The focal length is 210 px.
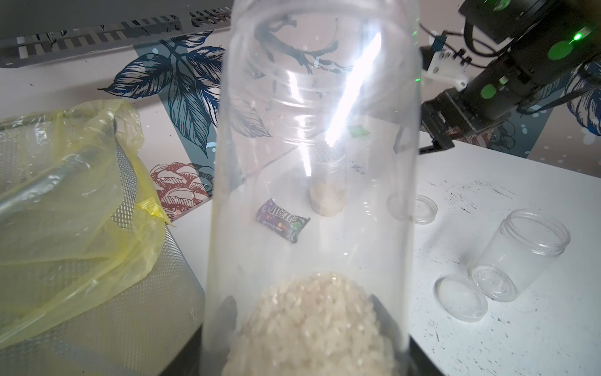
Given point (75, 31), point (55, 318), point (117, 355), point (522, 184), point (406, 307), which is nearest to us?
point (55, 318)

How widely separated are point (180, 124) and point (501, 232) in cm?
59.9

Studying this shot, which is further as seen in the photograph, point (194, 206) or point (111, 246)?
point (194, 206)

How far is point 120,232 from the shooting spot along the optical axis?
16.4 centimetres

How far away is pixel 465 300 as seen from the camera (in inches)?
11.82

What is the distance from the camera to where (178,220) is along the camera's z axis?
502mm

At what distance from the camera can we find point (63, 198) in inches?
4.74

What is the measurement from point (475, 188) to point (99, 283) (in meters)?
0.617

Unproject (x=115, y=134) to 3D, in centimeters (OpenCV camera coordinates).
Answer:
(-16.6, -4.2, 19.1)

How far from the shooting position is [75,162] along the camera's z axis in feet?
0.428

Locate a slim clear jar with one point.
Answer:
(311,129)

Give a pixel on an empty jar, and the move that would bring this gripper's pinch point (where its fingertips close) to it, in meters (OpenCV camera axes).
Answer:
(520, 253), offset (0.263, 0.028, 0.155)

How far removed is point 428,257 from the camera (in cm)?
35.9

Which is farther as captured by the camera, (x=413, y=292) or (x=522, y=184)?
(x=522, y=184)

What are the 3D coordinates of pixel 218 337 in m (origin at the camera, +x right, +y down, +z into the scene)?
(-0.029, 0.053, 0.077)

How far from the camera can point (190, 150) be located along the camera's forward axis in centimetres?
51.9

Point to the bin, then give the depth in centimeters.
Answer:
(65, 201), 12.1 centimeters

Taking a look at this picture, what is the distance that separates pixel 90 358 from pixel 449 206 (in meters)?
0.549

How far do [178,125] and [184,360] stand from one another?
0.516 meters

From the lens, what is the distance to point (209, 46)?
0.466 metres
